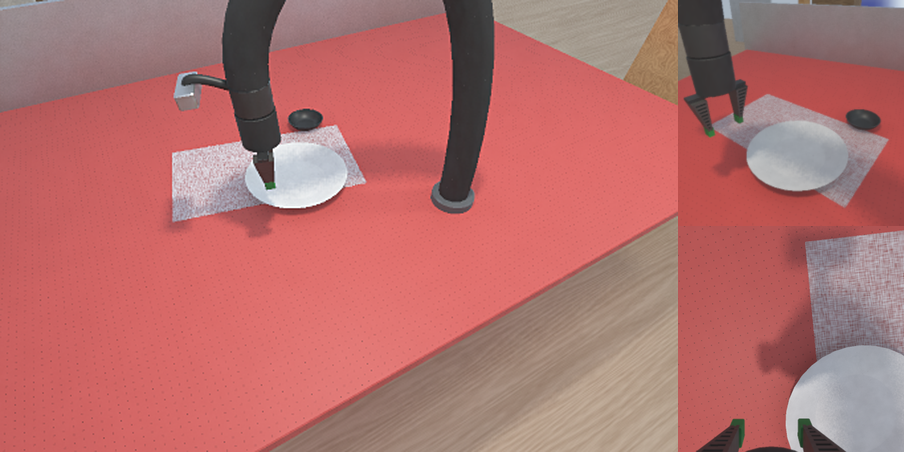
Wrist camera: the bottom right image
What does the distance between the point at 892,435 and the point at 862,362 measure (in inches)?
5.24

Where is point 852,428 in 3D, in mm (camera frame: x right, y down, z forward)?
(98, 143, 304)

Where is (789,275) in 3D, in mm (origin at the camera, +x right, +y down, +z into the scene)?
(-3, -95, 280)

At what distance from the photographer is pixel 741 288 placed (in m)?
0.28

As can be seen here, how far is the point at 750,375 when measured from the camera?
28.7 cm

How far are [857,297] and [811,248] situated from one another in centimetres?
10.2

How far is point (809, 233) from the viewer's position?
0.28 m

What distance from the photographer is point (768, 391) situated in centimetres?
29.2

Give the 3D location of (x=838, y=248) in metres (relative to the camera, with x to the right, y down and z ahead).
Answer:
(0.071, -0.135, 0.282)

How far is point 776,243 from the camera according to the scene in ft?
0.90

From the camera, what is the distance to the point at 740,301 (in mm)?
276

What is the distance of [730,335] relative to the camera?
0.28 metres

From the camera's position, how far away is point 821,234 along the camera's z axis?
278 mm

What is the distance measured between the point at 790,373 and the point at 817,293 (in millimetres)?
130

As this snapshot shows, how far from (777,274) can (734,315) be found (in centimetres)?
9.1

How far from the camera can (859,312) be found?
293 mm
